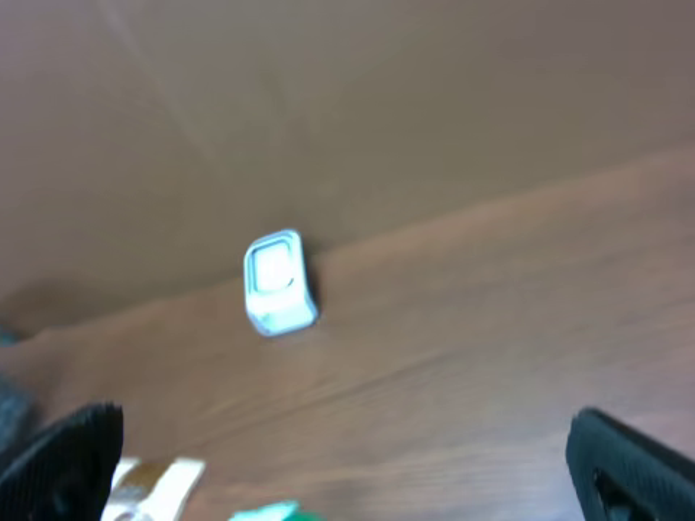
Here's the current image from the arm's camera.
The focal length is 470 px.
<question>From the camera, how far is the small white box seen at column 278, row 295? Round it.</question>
<answer>0.66 metres</answer>
<question>how long is the thing, the small white box seen at column 278, row 295
Round it.</question>
<answer>0.14 metres</answer>
